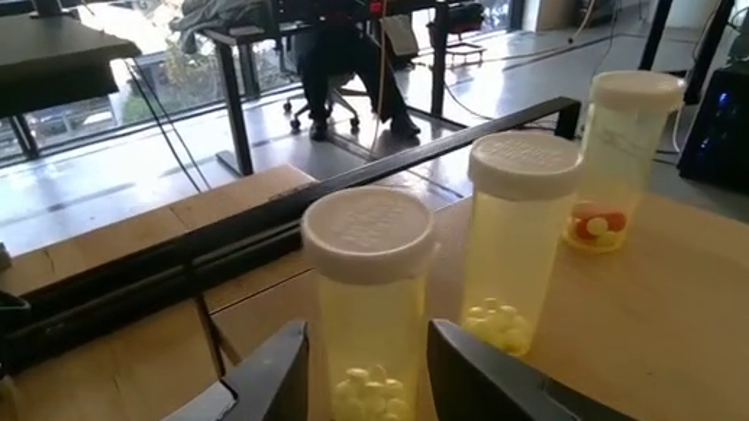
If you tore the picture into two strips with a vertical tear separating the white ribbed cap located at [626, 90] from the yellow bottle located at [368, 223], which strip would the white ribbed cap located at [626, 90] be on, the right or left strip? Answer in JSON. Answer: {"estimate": "right"}
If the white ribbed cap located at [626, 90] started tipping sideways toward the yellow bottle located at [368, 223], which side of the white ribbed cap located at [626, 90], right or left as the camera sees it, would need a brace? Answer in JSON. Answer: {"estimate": "left"}
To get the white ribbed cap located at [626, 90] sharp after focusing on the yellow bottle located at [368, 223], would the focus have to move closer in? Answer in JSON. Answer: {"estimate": "no"}
